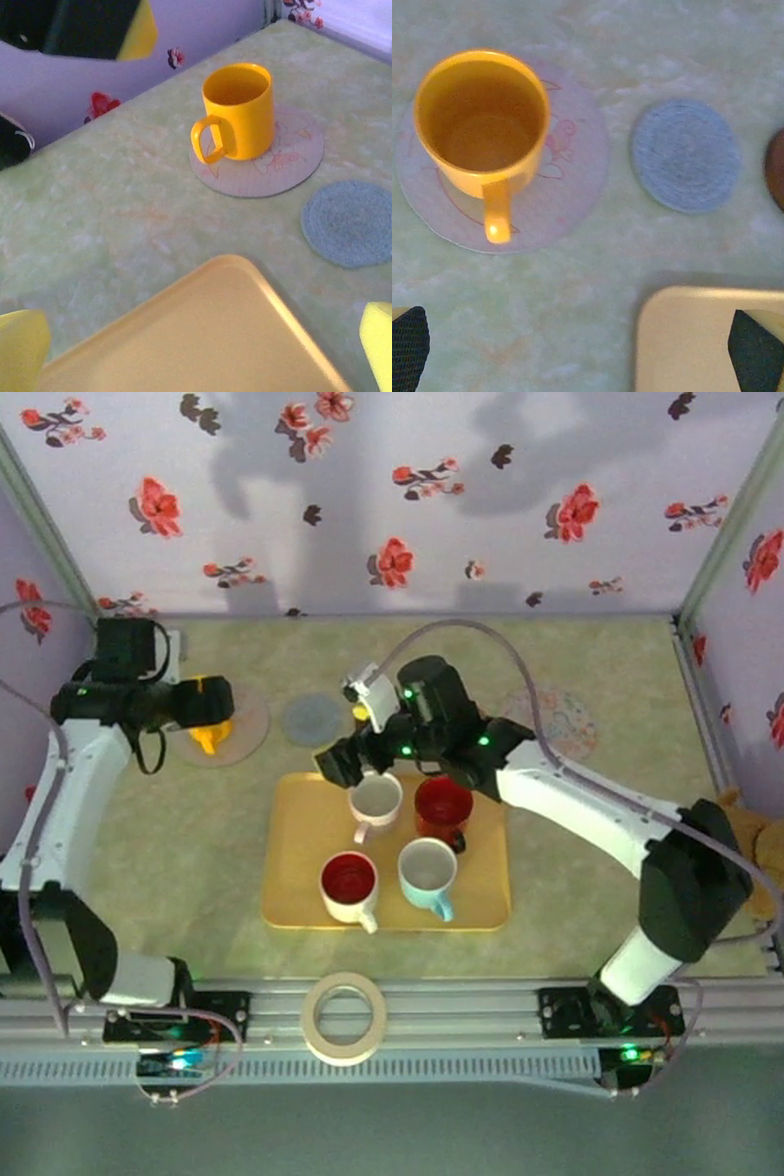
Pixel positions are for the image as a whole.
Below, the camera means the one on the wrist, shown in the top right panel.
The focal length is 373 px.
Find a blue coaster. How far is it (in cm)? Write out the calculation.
Pixel: (686, 156)
Opposite edges: (686, 99), (686, 212)
Size in pixels = 212 − 99 = 113 px
Real size ≈ 10.8 cm
Depth = focal length × real size / size in pixels = 373 × 10.8 / 113 = 35.6 cm
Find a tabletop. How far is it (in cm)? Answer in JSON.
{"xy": [554, 17], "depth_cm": 35.8}
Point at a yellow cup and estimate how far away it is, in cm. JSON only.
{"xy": [484, 136], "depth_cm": 31.5}
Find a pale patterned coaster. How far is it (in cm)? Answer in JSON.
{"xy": [573, 163], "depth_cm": 32.6}
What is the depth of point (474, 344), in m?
0.29
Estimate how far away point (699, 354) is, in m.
0.31
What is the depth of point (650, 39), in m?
0.37
